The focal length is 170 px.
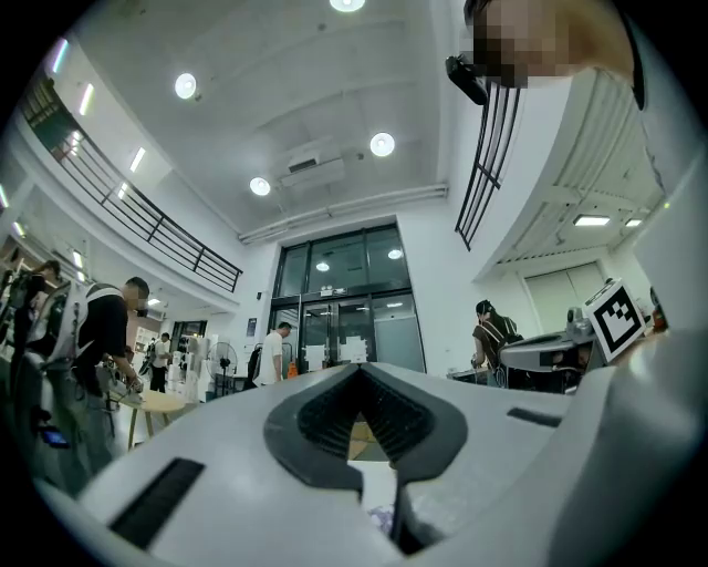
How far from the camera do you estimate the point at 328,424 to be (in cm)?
7.4

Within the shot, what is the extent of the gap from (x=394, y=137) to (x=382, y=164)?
2.154 feet

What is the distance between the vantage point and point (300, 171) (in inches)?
129.17

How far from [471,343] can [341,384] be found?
408.8 centimetres

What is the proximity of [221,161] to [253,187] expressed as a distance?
0.985m

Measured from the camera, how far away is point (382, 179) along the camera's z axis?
12.208 feet

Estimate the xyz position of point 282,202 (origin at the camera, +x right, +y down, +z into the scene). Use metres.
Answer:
(-1.924, -2.133, 3.992)

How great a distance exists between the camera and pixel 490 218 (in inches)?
102.03

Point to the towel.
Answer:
(383, 517)

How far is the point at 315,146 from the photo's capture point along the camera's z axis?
2.890 metres

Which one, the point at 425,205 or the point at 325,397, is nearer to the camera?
the point at 325,397

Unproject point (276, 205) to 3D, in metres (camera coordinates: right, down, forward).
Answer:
(-2.136, -2.082, 4.044)

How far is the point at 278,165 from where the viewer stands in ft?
10.247

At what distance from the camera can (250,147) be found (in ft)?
8.564

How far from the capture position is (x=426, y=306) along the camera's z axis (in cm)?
355.1

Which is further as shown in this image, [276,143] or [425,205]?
[425,205]

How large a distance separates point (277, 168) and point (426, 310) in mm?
4636
